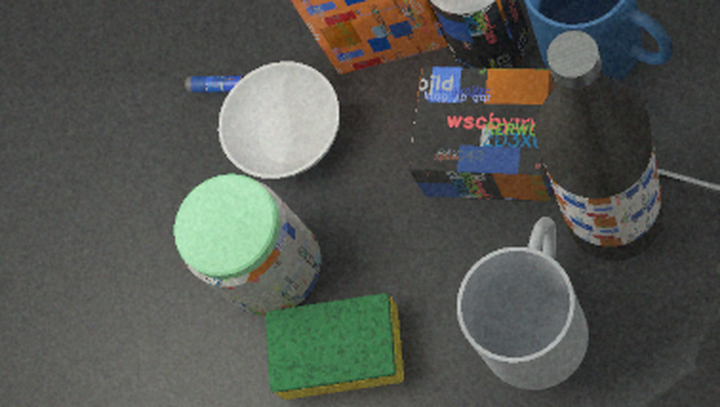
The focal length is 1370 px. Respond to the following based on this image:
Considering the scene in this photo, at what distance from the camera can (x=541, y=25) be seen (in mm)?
1023

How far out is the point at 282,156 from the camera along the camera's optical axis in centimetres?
115.2

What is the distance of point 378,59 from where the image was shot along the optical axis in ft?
3.785

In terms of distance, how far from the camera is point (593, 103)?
826mm

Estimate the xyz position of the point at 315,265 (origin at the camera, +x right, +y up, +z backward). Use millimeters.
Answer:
(-35, -49, -1096)

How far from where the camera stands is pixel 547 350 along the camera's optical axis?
37.19 inches

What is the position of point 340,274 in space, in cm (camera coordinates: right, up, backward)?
(-1.6, -5.8, -110.9)

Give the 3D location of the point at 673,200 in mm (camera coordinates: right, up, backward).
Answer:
(245, 2, -1058)

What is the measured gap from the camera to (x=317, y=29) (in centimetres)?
108.9

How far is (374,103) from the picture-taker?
1.151 metres

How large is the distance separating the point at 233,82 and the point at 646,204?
1.282 ft

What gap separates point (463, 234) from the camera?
1.093 metres

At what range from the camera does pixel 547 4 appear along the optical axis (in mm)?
1107
